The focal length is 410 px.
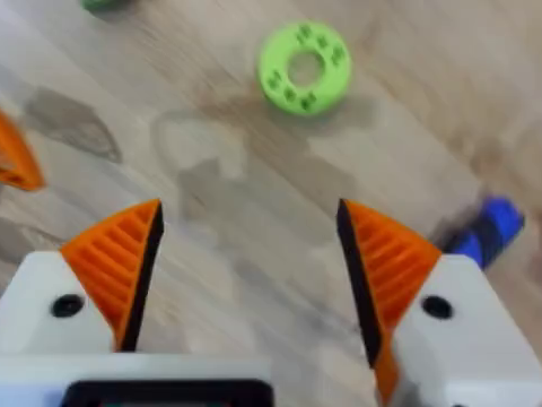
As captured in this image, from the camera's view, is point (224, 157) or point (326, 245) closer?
point (224, 157)

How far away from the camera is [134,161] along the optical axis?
41.3 centimetres

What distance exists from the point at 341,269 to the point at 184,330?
0.19m

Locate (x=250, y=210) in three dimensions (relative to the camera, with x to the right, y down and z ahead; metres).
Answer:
(-0.023, 0.008, 0.438)

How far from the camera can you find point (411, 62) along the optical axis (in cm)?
42.4

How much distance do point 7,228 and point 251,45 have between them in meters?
0.31

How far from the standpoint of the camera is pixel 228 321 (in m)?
0.46

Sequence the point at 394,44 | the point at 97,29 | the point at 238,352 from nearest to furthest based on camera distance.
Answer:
1. the point at 97,29
2. the point at 394,44
3. the point at 238,352

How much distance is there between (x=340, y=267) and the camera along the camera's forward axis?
1.522 ft

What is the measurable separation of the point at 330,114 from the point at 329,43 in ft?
0.23

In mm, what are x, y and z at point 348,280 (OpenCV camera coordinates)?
(86, 86, 468)

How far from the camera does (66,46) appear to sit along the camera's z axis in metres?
0.38

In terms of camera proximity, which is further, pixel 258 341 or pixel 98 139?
pixel 258 341

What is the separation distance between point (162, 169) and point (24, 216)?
151 mm

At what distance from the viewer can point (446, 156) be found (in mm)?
450

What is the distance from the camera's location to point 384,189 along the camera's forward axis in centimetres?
45.0

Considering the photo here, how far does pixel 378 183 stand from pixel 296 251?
0.11 meters

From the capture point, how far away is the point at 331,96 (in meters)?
0.40

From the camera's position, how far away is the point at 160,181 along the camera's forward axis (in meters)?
0.42

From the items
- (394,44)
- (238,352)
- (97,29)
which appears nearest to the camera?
(97,29)

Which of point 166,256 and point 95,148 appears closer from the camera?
point 95,148

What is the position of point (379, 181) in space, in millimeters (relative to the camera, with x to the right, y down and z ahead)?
(116, -24, 447)

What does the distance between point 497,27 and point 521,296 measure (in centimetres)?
30.0
